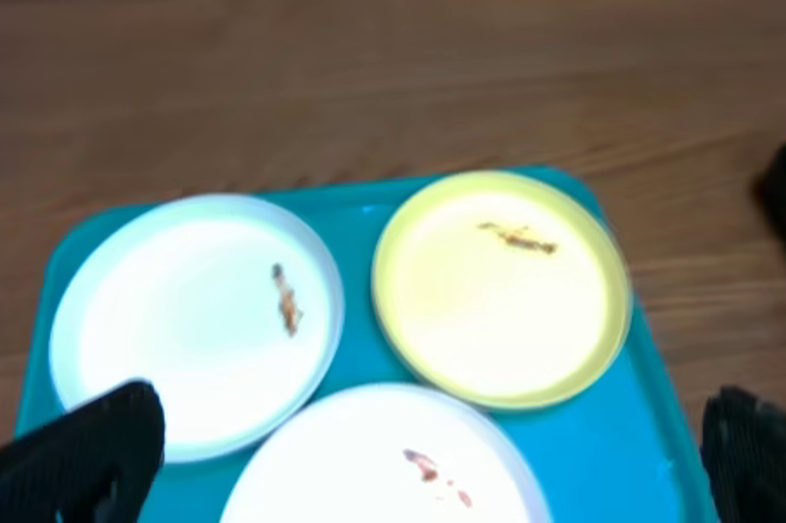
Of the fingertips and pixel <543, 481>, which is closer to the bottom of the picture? Pixel <543, 481> is closer to the bottom edge than the fingertips.
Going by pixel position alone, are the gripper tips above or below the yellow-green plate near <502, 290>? The gripper tips appear below the yellow-green plate near <502, 290> in the picture.
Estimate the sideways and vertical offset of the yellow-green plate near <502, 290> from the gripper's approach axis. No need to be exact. Shift 2 in to the right and 7 in down.
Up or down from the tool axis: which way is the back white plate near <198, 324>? In the end effector's frame, pointing straight at the back white plate near <198, 324> requires the gripper to move down.
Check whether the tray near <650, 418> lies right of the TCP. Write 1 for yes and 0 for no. 1
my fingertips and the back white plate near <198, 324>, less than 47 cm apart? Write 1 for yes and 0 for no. 1
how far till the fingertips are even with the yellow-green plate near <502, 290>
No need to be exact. It's 11 in.
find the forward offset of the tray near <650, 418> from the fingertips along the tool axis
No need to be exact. 8 in in the pointing direction.
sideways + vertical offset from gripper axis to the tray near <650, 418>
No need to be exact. The sideways and vertical offset from the gripper's axis to the tray near <650, 418> is 6 in to the right and 9 in down.
